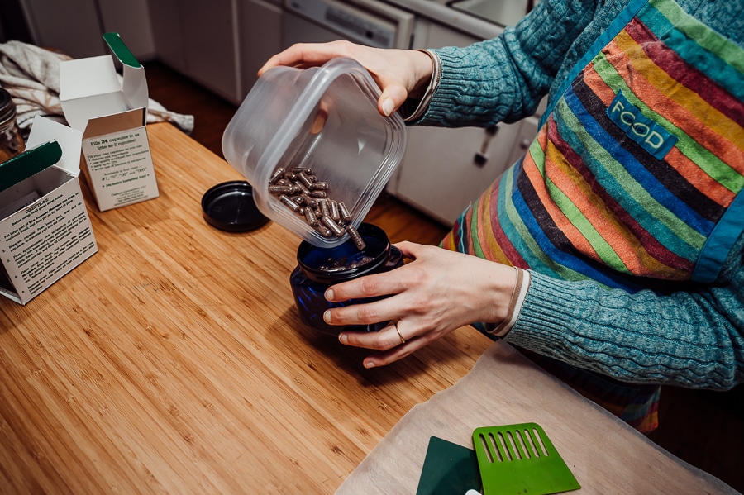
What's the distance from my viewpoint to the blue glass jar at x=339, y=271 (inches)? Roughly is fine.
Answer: around 18 in
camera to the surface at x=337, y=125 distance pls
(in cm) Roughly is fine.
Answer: around 53 cm
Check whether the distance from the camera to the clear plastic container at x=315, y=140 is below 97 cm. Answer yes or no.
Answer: yes
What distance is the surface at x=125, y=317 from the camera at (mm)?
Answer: around 506 mm
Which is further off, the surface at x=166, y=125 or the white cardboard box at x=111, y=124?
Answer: the surface at x=166, y=125
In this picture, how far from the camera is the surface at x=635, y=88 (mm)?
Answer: around 467 mm
